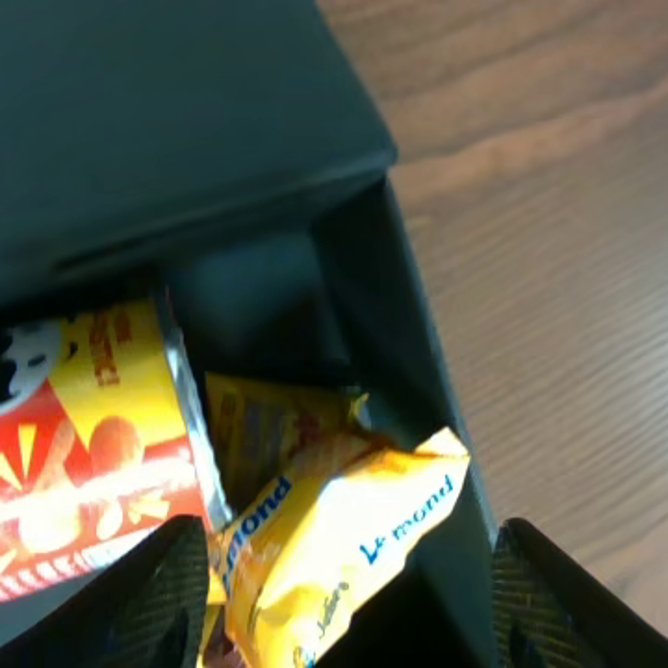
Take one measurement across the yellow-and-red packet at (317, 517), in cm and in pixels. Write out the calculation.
Physical size ≈ 3.7 cm
Endpoints: (276, 478), (386, 583)
Size in the image = sqrt((386 - 276)^2 + (583 - 478)^2) = 152 px
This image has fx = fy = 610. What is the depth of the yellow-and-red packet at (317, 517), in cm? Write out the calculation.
Depth = focal length * physical size / size in the image = 610 * 3.7 / 152 = 14.8 cm
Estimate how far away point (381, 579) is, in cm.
14.6
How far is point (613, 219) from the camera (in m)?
0.26
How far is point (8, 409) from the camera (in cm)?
13.0
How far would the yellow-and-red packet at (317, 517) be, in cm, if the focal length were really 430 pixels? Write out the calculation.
Depth = focal length * physical size / size in the image = 430 * 3.7 / 152 = 10.5 cm
